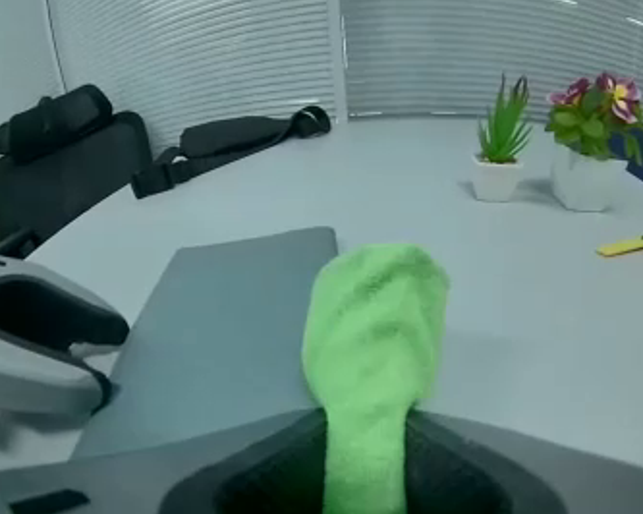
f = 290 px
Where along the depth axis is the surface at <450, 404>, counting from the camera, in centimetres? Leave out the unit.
12.1

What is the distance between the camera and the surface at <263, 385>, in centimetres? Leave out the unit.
13.7

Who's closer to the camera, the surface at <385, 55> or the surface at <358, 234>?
surface at <358, 234>

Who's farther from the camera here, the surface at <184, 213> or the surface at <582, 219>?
surface at <184, 213>

